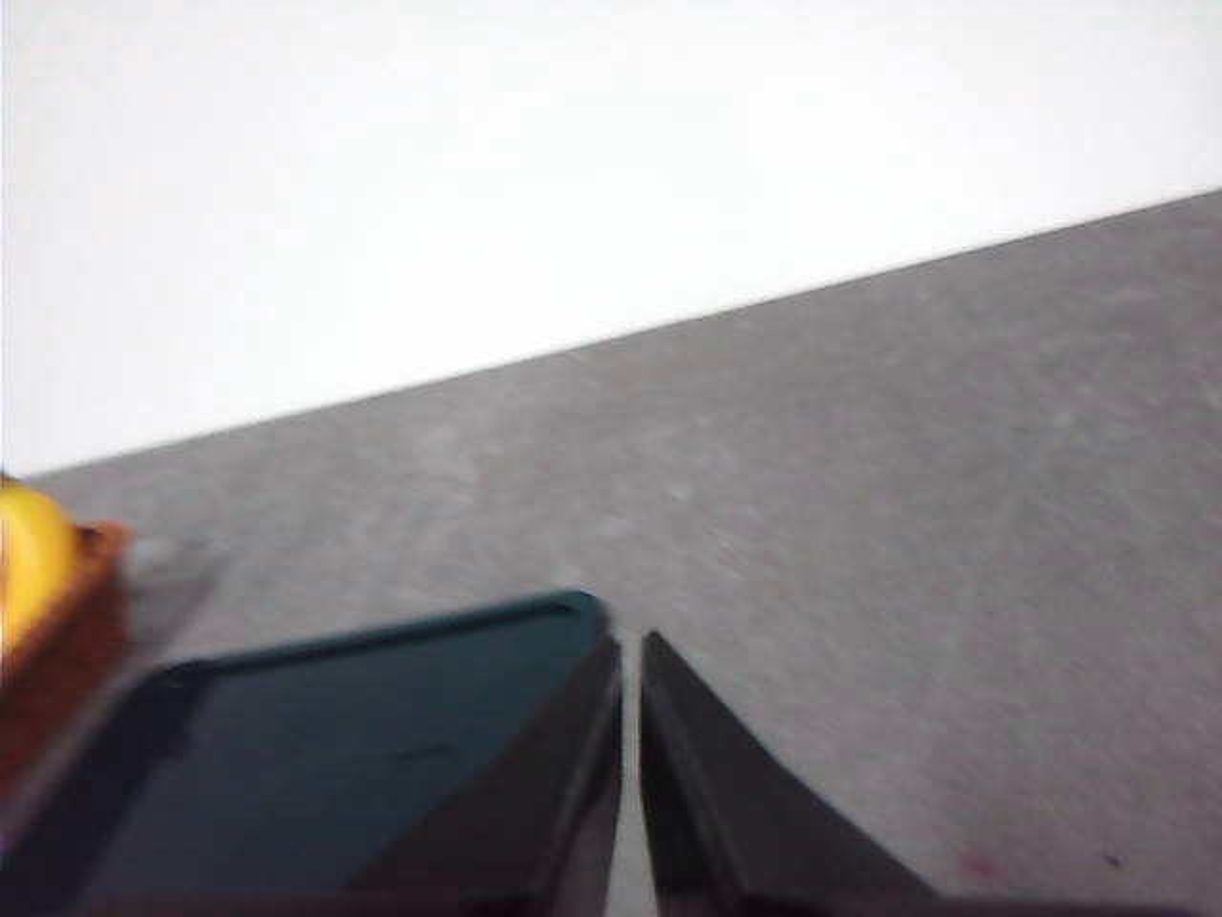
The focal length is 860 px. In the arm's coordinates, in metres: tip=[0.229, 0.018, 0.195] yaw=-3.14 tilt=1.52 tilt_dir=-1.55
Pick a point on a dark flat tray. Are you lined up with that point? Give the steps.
Dark flat tray: pixel (325, 765)
Spot straight below the gripper: below the image
Gap right in the image ≈ -0.190 m
Gap up in the image ≈ 0.189 m
Image right, in the arm's axes = (cos(yaw), sin(yaw)) = (cos(-3.14), sin(-3.14)) = (-1.000, -0.002)
Image up, in the arm's axes = (-sin(yaw), cos(yaw)) = (0.002, -1.000)
Move = gap right × image right + gap up × image up = -0.190 × (-1.000, -0.002) + 0.189 × (0.002, -1.000) = (0.190, -0.189) m
Goal = tip + move = (0.229, 0.018) + (0.190, -0.189) = (0.419, -0.171) m
Length of the move = √(0.190² + (-0.189)²) = 0.268 m
Lined up (within 0.02 m)? 0.268 ≥ 0.02, so no
